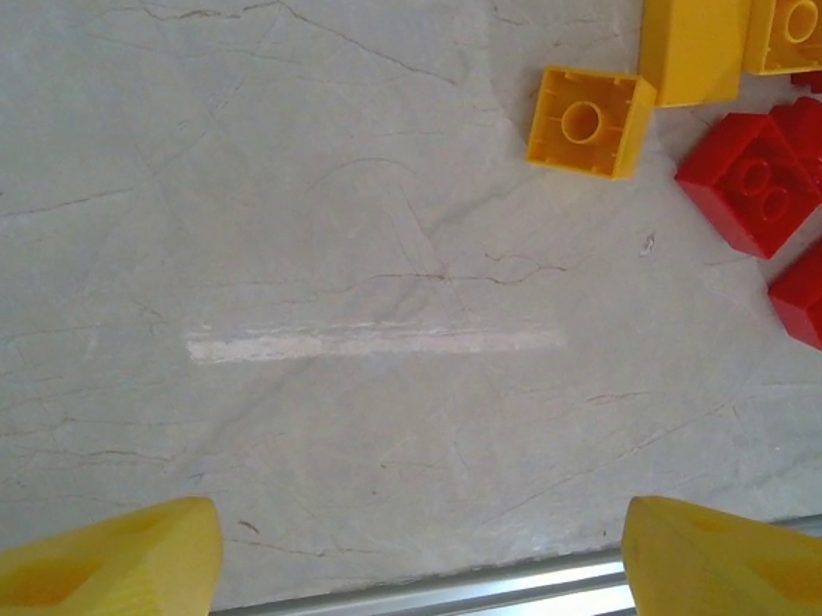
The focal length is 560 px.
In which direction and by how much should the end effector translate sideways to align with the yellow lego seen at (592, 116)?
5.7 centimeters to the right

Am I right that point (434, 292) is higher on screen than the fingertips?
yes

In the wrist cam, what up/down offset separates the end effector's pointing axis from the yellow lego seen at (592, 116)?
5.2 centimeters up

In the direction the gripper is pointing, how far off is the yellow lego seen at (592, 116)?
12.3 centimeters

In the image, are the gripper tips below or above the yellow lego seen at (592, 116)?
below

